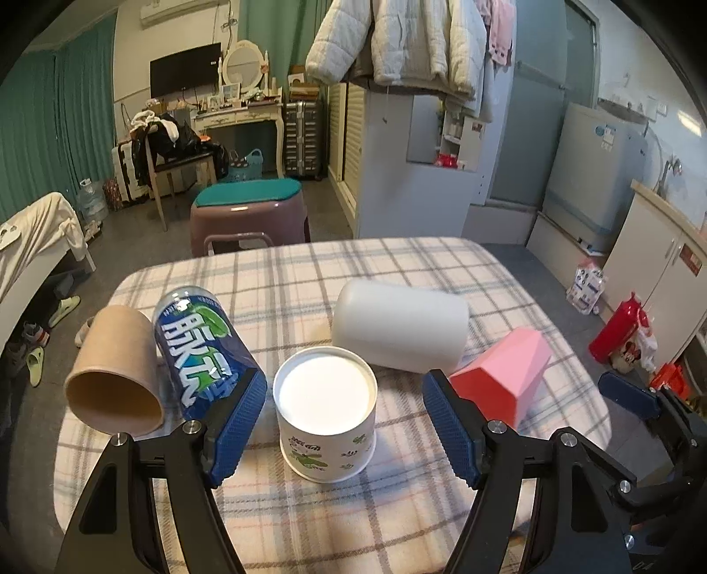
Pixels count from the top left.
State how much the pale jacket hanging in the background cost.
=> The photo doesn't show what the jacket cost, so I can't tell.
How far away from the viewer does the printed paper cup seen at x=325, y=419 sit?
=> about 0.118 m
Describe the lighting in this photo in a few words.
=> Fairly even indoor lighting
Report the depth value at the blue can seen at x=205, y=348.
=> about 0.162 m
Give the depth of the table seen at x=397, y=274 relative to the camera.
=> about 0.337 m
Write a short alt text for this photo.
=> A gripper reaches toward cups, a can and other items on a plaid-covered surface in a lived-in room.
